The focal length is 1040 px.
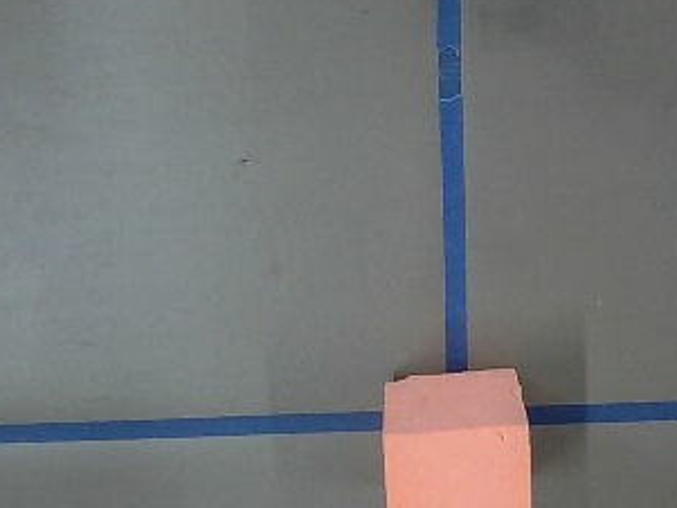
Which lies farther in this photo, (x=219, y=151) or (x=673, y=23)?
(x=219, y=151)

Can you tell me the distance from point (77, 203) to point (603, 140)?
9.20 inches

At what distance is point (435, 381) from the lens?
477 millimetres

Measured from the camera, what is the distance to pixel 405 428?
437 millimetres

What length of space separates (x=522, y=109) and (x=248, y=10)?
0.13 metres

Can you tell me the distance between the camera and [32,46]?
1.496ft

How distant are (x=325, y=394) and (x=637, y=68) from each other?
8.08 inches

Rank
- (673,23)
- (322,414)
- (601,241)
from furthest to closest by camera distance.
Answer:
(322,414) → (601,241) → (673,23)

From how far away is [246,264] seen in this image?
47.7 cm

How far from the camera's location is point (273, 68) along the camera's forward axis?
451mm

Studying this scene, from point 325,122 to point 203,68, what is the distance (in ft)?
0.19

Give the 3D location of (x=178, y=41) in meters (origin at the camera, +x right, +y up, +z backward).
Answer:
(-0.068, 0.091, -0.451)

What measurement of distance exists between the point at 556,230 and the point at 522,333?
51 millimetres

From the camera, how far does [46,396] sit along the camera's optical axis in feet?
1.64

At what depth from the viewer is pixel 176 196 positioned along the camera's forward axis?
0.47 m

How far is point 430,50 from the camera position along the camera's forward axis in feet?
1.46

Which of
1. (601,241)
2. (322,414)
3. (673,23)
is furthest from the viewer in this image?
(322,414)

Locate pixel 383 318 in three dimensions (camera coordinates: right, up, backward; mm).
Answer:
(21, -29, -480)

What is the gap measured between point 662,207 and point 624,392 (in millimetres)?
90

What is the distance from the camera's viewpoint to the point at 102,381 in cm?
49.7

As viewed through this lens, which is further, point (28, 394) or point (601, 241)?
point (28, 394)

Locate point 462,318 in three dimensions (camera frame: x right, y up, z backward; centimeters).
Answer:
(5.7, -2.9, -47.8)
